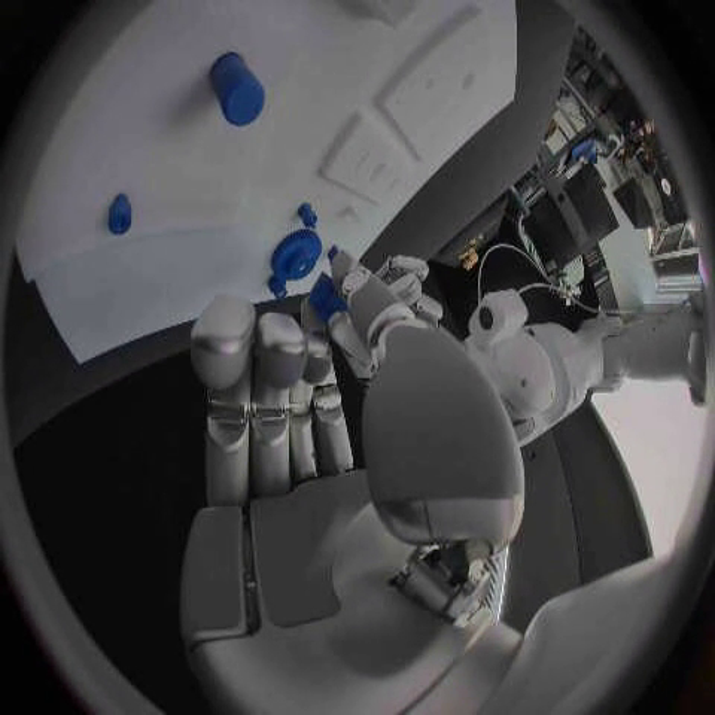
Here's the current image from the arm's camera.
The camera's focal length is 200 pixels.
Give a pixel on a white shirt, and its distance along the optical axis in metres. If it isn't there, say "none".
none
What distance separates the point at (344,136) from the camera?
0.117 metres
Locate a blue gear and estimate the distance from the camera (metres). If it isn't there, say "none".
(294,258), 0.197 metres
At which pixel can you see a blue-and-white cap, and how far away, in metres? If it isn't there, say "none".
none
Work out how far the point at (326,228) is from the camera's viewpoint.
0.209 metres
